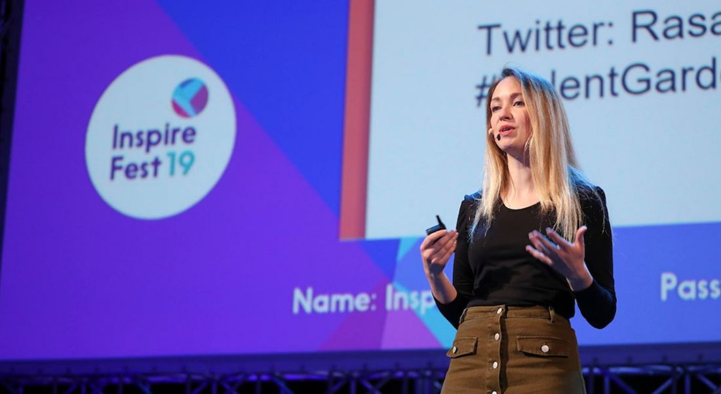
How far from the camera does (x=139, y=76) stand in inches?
209

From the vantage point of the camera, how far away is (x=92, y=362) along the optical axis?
4.95m

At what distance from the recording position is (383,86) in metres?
4.77

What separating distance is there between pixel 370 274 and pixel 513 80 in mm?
2317

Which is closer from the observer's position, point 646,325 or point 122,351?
point 646,325

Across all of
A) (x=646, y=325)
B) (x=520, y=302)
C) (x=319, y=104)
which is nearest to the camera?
(x=520, y=302)

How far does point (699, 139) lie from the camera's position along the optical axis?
413cm

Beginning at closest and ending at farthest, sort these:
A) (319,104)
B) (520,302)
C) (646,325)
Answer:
(520,302) < (646,325) < (319,104)

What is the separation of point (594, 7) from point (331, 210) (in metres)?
1.42

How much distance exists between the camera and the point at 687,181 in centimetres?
409

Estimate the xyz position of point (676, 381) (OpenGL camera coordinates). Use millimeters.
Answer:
(1287, -752, -4324)

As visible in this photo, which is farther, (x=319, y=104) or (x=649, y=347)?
(x=319, y=104)

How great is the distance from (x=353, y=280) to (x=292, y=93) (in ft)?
3.21

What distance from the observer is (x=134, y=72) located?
17.5ft

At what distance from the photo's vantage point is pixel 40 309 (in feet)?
16.8

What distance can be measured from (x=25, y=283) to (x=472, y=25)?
2.51 metres

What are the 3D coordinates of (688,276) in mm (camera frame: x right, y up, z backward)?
(1246, -302, -4027)

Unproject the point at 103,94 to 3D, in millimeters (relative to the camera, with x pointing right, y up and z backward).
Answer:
(-1297, 518, -5359)

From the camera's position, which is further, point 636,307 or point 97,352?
point 97,352

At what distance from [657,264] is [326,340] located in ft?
4.61

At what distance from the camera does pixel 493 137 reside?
2.29m

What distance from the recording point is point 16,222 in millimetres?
5371

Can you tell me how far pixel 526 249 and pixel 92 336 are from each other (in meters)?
3.38
